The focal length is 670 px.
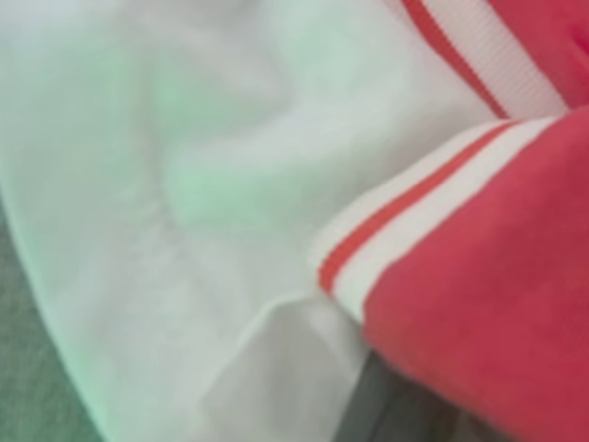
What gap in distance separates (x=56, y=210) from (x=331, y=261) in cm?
3.4

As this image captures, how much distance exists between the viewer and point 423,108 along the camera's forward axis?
0.097 meters

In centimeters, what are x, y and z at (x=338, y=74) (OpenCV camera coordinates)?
(0.6, -2.2, 10.0)

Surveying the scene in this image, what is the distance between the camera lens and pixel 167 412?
0.086 meters

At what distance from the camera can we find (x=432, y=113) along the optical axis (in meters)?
0.097

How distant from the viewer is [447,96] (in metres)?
0.099

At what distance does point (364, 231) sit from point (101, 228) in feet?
0.105

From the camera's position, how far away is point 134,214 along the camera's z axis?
0.092 m

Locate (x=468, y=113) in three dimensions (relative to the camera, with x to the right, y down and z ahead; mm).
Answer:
(25, -16, 98)

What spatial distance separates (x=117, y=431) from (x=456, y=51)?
0.069 meters

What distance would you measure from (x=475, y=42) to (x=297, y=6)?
2.8 centimetres

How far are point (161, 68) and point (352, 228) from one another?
1.34 inches

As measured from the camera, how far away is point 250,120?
9.7cm

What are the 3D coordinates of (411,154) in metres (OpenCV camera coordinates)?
(0.016, -0.009, 0.095)

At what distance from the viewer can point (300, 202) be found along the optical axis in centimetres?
9.3

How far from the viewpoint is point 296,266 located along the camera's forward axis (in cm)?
9.1

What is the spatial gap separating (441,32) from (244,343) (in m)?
0.056

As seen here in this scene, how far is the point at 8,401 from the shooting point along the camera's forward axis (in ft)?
0.294
